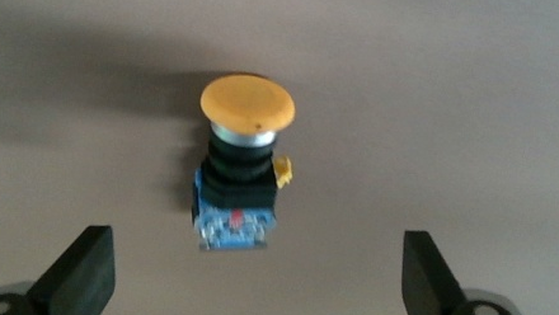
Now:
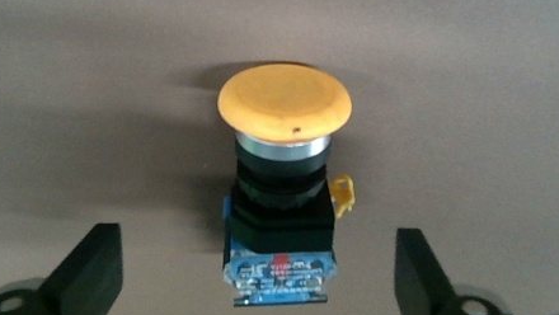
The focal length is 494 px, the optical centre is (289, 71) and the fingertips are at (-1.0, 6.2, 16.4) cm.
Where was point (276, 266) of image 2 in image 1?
[233, 221]
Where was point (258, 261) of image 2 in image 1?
[220, 217]
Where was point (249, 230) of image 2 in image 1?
[215, 194]
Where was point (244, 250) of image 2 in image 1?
[210, 209]
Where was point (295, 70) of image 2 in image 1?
[256, 81]
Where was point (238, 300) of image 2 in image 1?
[202, 246]
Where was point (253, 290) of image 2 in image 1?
[214, 238]
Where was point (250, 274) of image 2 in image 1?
[214, 227]
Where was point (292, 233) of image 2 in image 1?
[246, 197]
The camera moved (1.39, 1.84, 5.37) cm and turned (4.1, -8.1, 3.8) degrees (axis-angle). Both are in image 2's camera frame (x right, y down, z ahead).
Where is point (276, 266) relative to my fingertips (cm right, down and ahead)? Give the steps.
Same point in image 1: (233, 221)
Lens distortion: small
Corrected for the turn = (233, 221) rotated by (-4.1, 8.1, -3.8) degrees = (314, 261)
Disparity in x = 314 - 276 = 38 px
Pixels from centre = 314 - 289 = 25 px
Depth = (focal length * move right - pixels from centre * move ahead) / disparity = (494 * 1.39 - 25 * 5.37) / 38 = (686.66 - 134.25) / 38 = 552.41 / 38 = 14.5 cm
Right of the camera = (x - centre x) * depth / focal length = (276 - 289) * 14.5 / 494 = -0.4 cm
Down from the camera = (y - centre y) * depth / focal length = (266 - 71) * 14.5 / 494 = 5.7 cm
Offset = (right, down, depth) - fingertips = (-0.4, 5.7, 14.5) - (-1.0, 6.2, 16.4) = (0.6, -0.5, -1.9) cm
Would the fingertips close on that exact spot? yes
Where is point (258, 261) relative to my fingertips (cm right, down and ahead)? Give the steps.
Same point in image 1: (220, 217)
Lens distortion: small
Corrected for the turn = (220, 217) rotated by (-4.1, 8.1, -3.8) degrees = (301, 257)
Disparity in x = 301 - 258 = 43 px
Pixels from centre = 301 - 289 = 12 px
Depth = (focal length * move right - pixels from centre * move ahead) / disparity = (494 * 1.39 - 12 * 5.37) / 43 = (686.66 - 64.44) / 43 = 622.22 / 43 = 14.5 cm
Right of the camera = (x - centre x) * depth / focal length = (258 - 289) * 14.5 / 494 = -0.9 cm
Down from the camera = (y - centre y) * depth / focal length = (261 - 71) * 14.5 / 494 = 5.6 cm
Offset = (right, down, depth) - fingertips = (-0.9, 5.6, 14.5) - (-1.0, 6.2, 16.4) = (0.1, -0.6, -1.9) cm
Would the fingertips close on that exact spot? yes
